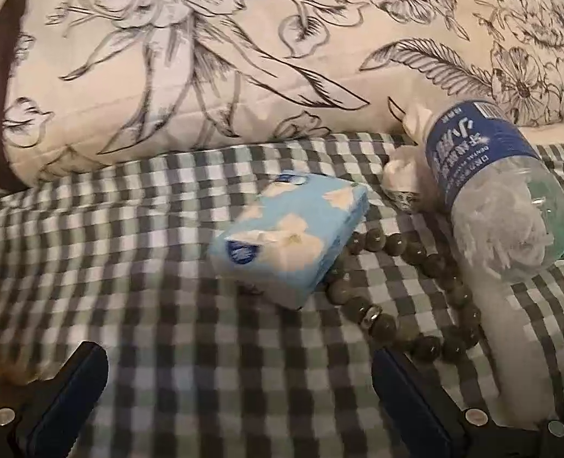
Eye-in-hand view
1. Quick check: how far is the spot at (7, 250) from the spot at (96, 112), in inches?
4.3
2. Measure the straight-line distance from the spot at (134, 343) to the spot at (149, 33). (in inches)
7.4
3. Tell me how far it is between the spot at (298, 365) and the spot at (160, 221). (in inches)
4.2
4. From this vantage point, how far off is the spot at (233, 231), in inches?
5.7
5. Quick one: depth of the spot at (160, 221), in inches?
6.9
